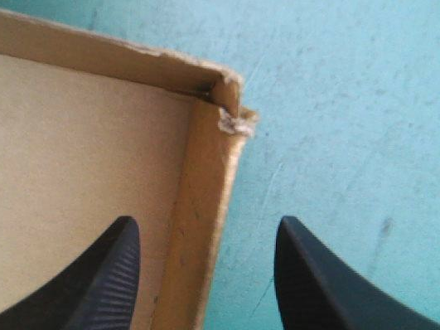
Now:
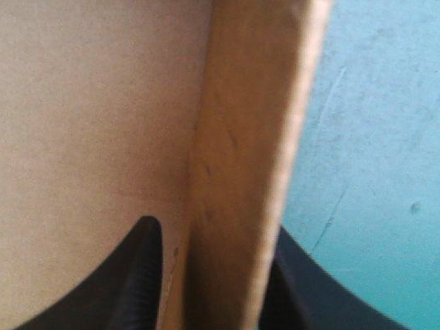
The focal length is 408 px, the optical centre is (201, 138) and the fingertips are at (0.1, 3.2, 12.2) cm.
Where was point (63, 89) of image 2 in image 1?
[81, 171]
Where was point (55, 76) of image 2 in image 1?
[75, 162]
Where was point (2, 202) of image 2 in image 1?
[24, 256]
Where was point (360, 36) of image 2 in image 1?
[291, 141]
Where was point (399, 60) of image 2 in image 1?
[319, 159]
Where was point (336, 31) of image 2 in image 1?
[274, 137]
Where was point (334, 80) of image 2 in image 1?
[274, 171]
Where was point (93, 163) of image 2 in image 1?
[97, 227]
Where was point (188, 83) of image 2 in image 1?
[170, 170]
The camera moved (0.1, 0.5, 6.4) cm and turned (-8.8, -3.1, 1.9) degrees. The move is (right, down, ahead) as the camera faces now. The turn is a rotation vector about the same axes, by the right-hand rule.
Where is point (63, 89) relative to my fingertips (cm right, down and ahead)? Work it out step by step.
In image 1: (81, 171)
Lens distortion: small
With the camera's turn undone = (81, 171) rotated by (8.8, 3.1, -1.9) degrees = (105, 112)
Shift in x = 105 - 63 = 42 px
Pixels from centre = 105 - 201 = -96 px
Depth = (focal length · move right - pixels from centre · move ahead) / shift = (408 · 0.1 - (-96) · 6.4) / 42 = (40.8 - (-614.4)) / 42 = 655.2 / 42 = 15.6 cm
Right of the camera = (x - centre x) · depth / focal length = (63 - 201) · 15.6 / 408 = -5.3 cm
Down from the camera = (y - centre y) · depth / focal length = (89 - 138) · 15.6 / 408 = -1.9 cm
Offset = (right, down, depth) - fingertips = (-5.3, -1.9, 15.6) - (0.1, 3.2, 12.2) = (-5.4, -5.1, 3.4) cm
Would closing now pinch that exact spot? no
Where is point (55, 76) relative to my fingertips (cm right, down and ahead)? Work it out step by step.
In image 1: (75, 162)
Lens distortion: small
With the camera's turn undone = (75, 162) rotated by (8.8, 3.1, -1.9) degrees = (98, 103)
Shift in x = 98 - 55 = 43 px
Pixels from centre = 98 - 201 = -103 px
Depth = (focal length · move right - pixels from centre · move ahead) / shift = (408 · 0.1 - (-103) · 6.4) / 43 = (40.8 - (-659.2)) / 43 = 700 / 43 = 16.3 cm
Right of the camera = (x - centre x) · depth / focal length = (55 - 201) · 16.3 / 408 = -5.8 cm
Down from the camera = (y - centre y) · depth / focal length = (76 - 138) · 16.3 / 408 = -2.5 cm
Offset = (right, down, depth) - fingertips = (-5.8, -2.5, 16.3) - (0.1, 3.2, 12.2) = (-5.9, -5.7, 4.1) cm
Would closing now pinch that exact spot? no
